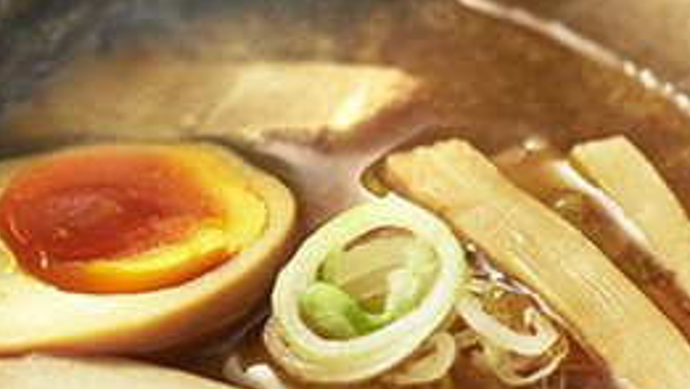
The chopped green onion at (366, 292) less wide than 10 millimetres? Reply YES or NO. NO
